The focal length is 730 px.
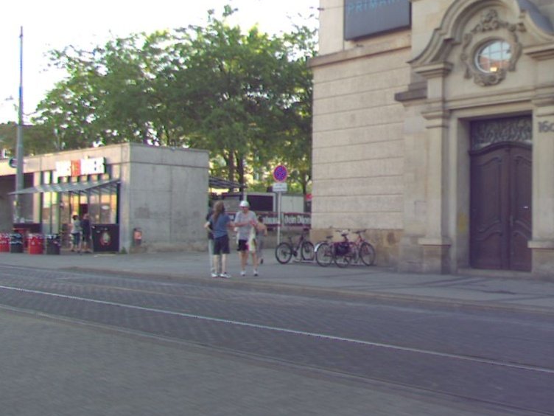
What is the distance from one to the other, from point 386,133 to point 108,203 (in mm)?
16308

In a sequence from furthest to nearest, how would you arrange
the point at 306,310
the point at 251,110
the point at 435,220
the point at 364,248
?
1. the point at 251,110
2. the point at 364,248
3. the point at 435,220
4. the point at 306,310

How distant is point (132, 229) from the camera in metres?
33.3

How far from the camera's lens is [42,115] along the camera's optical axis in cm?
5408

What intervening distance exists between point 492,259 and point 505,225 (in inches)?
37.5

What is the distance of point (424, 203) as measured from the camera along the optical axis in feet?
64.8

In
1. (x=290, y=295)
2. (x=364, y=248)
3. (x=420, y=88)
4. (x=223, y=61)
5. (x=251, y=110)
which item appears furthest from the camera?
(x=251, y=110)

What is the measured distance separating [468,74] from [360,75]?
6.18 meters

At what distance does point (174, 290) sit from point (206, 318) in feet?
16.0

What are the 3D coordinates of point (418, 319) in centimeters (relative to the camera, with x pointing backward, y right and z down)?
(-1073, 211, 161)

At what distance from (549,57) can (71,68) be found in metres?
39.2

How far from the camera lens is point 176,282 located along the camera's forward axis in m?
18.5

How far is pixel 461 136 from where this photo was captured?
1878 cm

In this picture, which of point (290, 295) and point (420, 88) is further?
point (420, 88)

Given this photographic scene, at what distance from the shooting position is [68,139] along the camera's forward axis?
4845cm

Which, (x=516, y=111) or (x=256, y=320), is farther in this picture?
(x=516, y=111)

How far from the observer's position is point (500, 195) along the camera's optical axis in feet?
60.1

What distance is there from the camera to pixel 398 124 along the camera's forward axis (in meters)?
22.5

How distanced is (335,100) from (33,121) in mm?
29431

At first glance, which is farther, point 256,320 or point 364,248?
point 364,248

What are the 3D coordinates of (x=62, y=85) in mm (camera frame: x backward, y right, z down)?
(-54784, -14697, -8369)

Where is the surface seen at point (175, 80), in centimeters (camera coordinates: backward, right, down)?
(-4185, -540, -683)

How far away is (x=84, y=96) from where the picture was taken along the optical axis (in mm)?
46820
